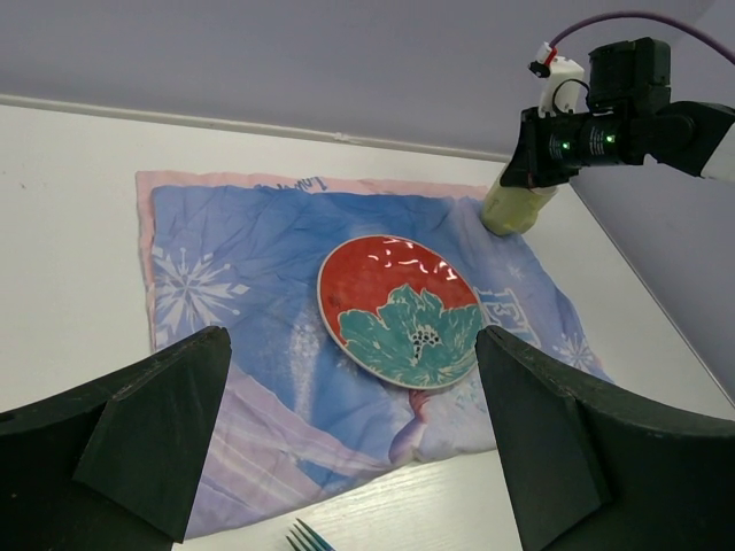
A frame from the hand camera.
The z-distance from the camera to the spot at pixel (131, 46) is 55 centimeters.
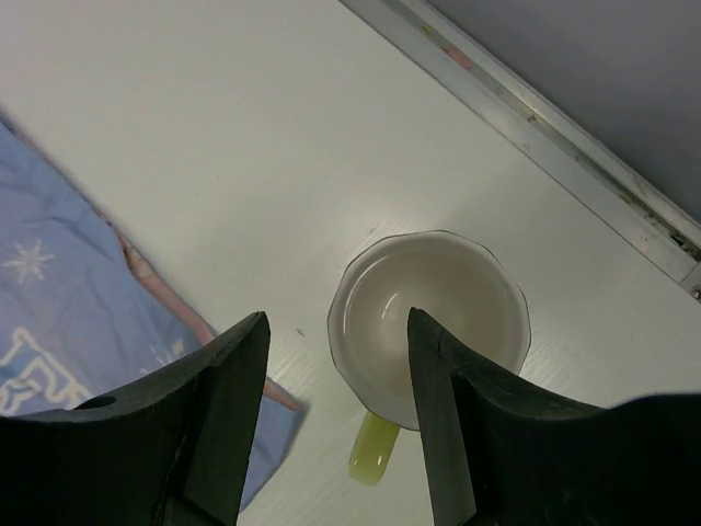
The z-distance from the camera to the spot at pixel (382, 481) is 28 centimeters.
